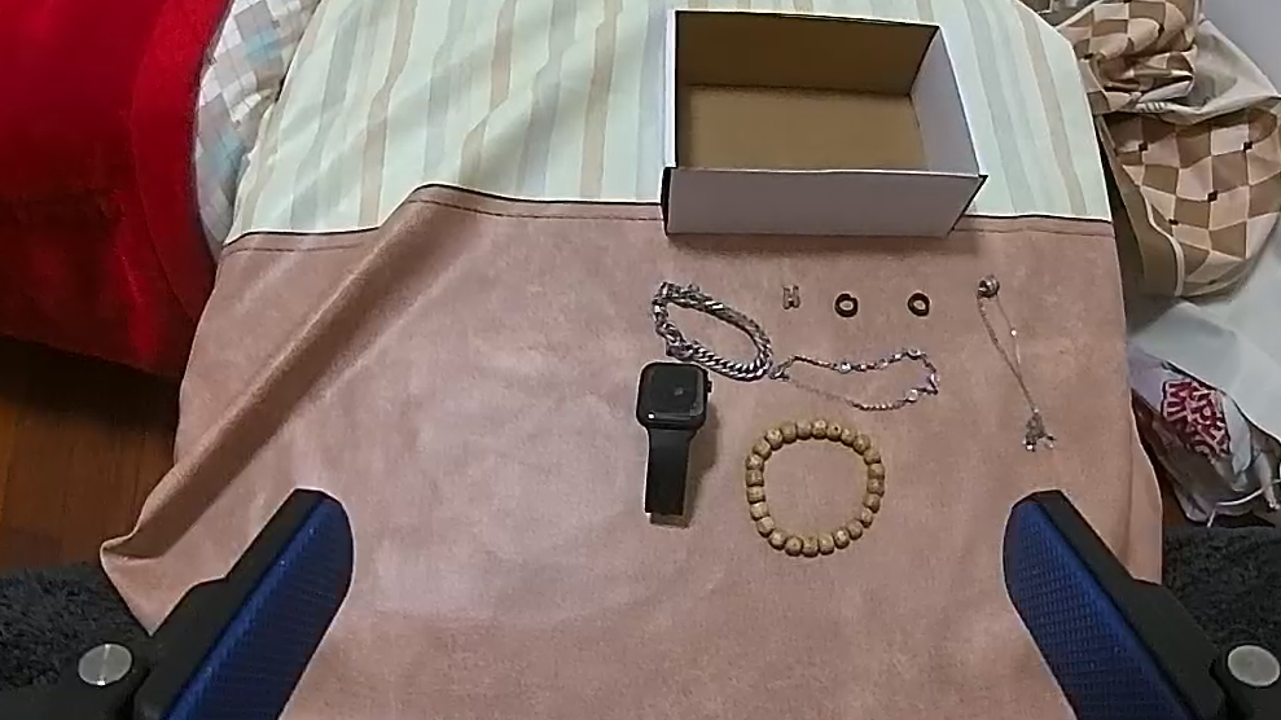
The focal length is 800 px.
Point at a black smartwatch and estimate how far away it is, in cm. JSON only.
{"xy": [670, 387], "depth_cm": 38.7}
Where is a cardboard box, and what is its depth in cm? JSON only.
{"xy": [799, 124], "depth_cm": 52.3}
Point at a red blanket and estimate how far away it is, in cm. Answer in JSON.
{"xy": [36, 88], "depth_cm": 45.3}
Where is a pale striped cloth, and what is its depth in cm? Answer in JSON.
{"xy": [505, 71], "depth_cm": 52.9}
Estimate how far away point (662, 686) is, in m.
0.358
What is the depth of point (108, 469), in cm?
81.6
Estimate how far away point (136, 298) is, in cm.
55.6
